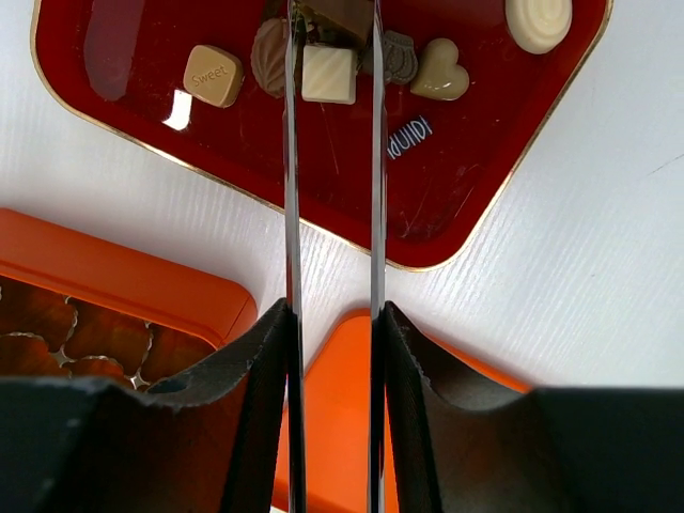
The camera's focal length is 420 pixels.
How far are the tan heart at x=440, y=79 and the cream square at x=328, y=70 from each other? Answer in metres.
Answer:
0.054
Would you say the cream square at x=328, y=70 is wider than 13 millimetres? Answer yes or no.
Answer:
yes
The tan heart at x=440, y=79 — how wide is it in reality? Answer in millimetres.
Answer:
25
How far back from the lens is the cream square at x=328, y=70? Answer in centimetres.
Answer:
19.8
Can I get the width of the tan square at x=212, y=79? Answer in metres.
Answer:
0.027
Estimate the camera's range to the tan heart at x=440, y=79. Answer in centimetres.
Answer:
20.1
